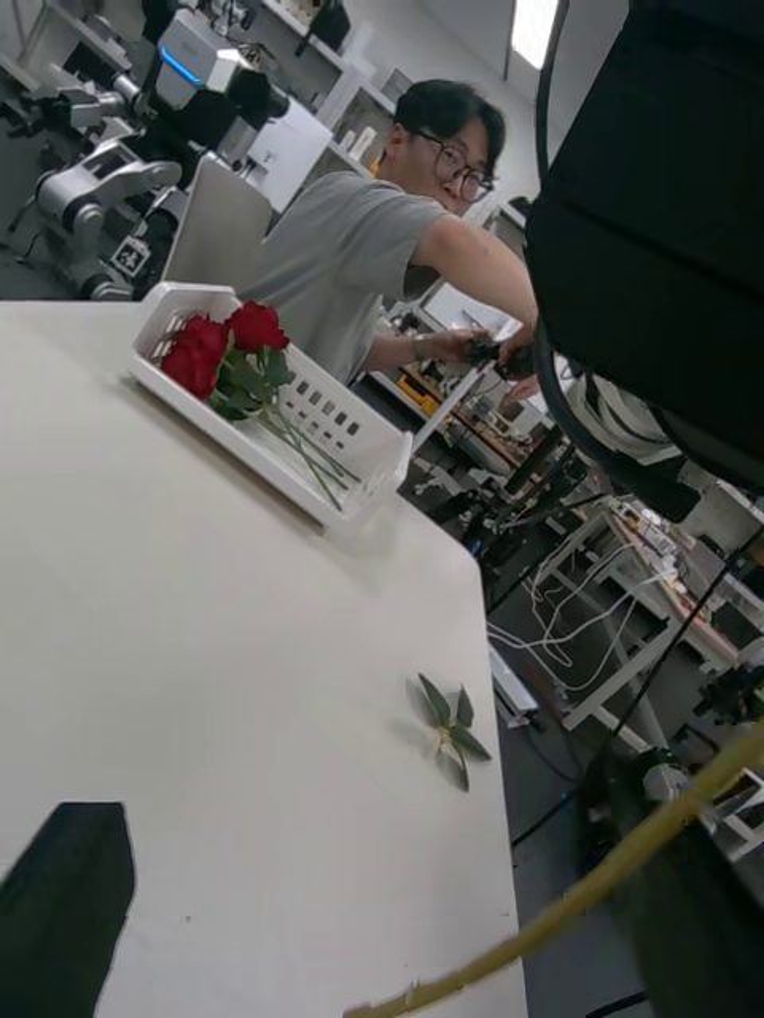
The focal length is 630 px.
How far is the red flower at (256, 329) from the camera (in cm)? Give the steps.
Real span ≈ 6.5 cm
Edges: (234, 340), (277, 320)
Apparent span = √((277 − 234)² + (340 − 320)²) = 47 px
Distance from the camera = focal length × real span / apparent span = 630 × 6.5 / 47 = 87.1 cm
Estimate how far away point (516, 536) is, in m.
1.320
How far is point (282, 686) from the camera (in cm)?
50.0
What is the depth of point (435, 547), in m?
1.028
